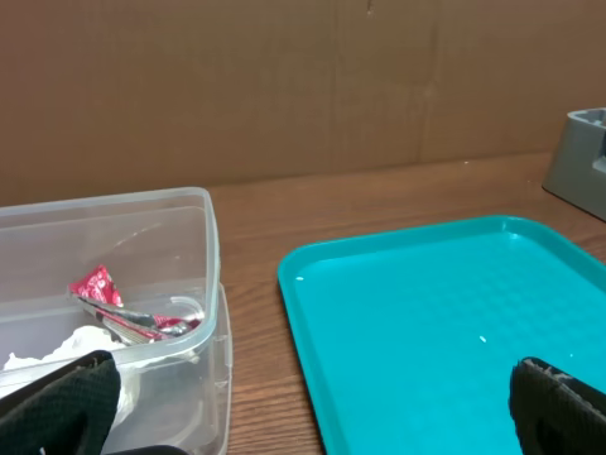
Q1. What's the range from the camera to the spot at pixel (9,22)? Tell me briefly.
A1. I'd estimate 18.5 inches.

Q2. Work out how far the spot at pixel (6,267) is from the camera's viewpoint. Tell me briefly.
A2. Around 13.6 inches.

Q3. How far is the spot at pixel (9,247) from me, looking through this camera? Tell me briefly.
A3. About 13.3 inches.

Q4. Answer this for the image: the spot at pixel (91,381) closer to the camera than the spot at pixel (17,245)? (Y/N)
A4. Y

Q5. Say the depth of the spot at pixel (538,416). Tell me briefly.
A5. Around 3.3 inches.

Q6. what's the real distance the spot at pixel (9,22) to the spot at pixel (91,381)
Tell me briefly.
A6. About 21.5 inches.

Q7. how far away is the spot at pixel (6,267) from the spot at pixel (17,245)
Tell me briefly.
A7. About 1.0 inches.

